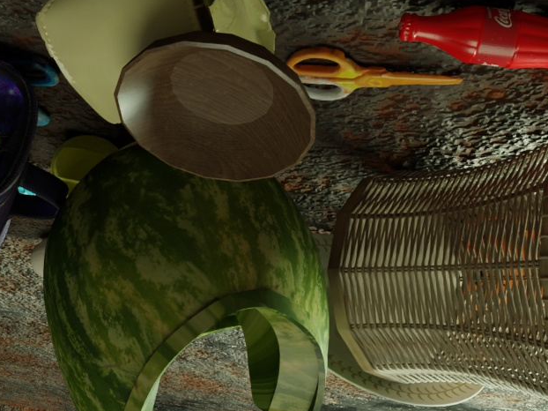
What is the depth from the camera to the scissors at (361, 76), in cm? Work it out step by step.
Opposite edges: (299, 78), (462, 79)
True size parallel to the image plane ≈ 11.8 cm
Size in the image = sqrt((462 - 299)^2 + (79 - 78)^2) = 163 px
Focal length ≈ 810 px
Distance = focal length * true size / size in the image = 810 * 11.8 / 163 = 58.6 cm
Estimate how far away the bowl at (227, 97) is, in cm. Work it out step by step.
Opposite edges: (117, 106), (312, 106)
True size parallel to the image plane ≈ 11.3 cm
Size in the image = 312 - 117 = 195 px
Distance = focal length * true size / size in the image = 810 * 11.3 / 195 = 46.9 cm
